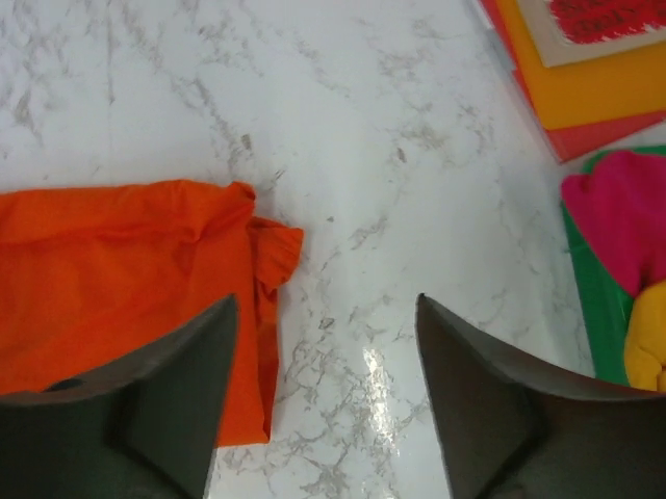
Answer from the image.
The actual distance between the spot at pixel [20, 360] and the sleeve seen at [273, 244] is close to 18.8 cm.
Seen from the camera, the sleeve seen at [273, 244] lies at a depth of 29.4 cm.
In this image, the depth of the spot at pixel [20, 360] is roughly 27.3 cm.
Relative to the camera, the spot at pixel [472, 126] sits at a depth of 34.5 cm.
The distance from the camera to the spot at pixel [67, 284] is 28.4 cm.
